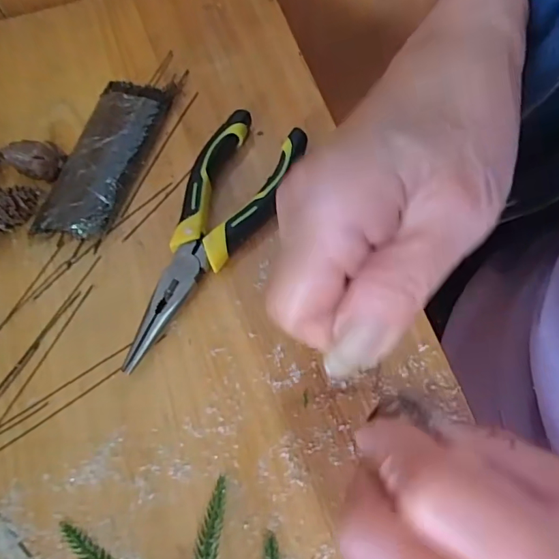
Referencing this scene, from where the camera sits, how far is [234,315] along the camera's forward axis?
244mm

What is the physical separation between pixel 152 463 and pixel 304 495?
7.3 cm

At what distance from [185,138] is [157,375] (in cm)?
15.0

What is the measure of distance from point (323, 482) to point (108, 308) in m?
0.141

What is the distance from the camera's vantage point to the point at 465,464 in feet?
0.361

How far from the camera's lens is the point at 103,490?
0.213 metres

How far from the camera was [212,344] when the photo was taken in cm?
23.8

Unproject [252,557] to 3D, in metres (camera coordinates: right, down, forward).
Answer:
(-0.012, 0.122, 0.201)

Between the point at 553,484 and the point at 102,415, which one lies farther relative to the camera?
the point at 102,415

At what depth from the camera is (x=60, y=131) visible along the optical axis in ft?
0.962

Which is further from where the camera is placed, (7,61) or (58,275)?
(7,61)

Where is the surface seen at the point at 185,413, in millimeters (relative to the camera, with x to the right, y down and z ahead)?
(-46, 66, 226)

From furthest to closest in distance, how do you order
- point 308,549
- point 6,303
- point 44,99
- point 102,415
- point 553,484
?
point 44,99 → point 6,303 → point 102,415 → point 308,549 → point 553,484

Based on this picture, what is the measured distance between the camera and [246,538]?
0.667 ft

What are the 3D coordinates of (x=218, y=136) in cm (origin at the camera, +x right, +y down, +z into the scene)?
(-3.6, -8.4, 26.9)

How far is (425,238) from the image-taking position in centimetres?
13.4

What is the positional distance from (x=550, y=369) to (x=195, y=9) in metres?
0.332

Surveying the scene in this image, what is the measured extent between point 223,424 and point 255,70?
228 mm

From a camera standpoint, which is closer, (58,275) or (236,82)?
(58,275)

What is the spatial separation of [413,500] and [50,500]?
0.180 meters

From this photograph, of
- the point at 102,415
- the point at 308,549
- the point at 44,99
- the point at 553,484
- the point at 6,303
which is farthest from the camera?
the point at 44,99

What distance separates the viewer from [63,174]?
0.271 m

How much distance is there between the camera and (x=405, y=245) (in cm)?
13.5
